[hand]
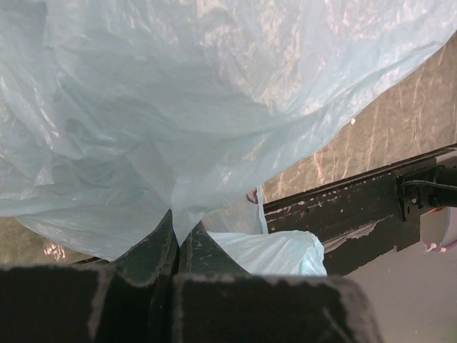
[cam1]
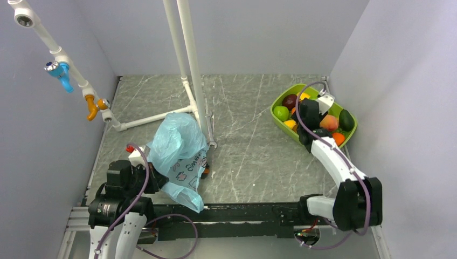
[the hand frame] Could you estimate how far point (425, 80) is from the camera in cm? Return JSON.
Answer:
{"estimate_cm": 53.6}
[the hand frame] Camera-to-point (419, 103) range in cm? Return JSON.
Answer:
{"estimate_cm": 52.9}
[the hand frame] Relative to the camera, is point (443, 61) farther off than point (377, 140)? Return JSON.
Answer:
{"estimate": true}
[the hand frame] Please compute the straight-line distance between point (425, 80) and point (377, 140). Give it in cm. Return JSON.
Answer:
{"estimate_cm": 15.9}
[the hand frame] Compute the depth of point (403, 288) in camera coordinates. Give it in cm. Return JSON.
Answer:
{"estimate_cm": 51.9}
